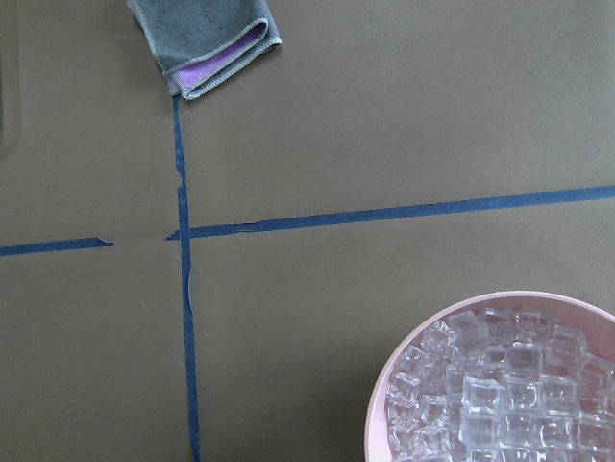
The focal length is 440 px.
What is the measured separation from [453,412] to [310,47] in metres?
0.335

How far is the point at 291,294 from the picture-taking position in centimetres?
40.5

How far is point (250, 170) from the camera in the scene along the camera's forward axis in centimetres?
41.9

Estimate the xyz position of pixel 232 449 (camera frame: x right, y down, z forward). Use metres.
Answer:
(-0.070, 0.200, 0.404)

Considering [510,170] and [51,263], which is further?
[51,263]

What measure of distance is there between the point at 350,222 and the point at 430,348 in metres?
0.130

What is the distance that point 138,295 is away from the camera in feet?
1.406

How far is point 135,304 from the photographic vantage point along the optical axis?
0.429 m

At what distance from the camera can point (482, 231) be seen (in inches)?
15.03

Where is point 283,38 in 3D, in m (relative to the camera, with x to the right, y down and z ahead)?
(-0.024, -0.181, 0.423)

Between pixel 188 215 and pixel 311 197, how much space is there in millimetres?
120

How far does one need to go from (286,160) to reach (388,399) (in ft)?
0.733

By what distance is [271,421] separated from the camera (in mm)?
400

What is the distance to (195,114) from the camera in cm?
43.2

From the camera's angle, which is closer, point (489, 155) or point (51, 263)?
point (489, 155)

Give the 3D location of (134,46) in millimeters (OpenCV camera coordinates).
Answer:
(-176, -184, 448)

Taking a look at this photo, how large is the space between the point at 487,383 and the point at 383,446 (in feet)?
0.293

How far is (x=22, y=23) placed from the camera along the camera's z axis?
472 millimetres

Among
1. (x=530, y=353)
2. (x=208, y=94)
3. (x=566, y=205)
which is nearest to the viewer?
(x=530, y=353)

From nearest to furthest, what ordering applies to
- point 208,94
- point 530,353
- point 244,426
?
1. point 530,353
2. point 244,426
3. point 208,94

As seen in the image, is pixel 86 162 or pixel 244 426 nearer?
pixel 244 426

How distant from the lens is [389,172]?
1.306ft

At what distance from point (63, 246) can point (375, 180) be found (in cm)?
31.5
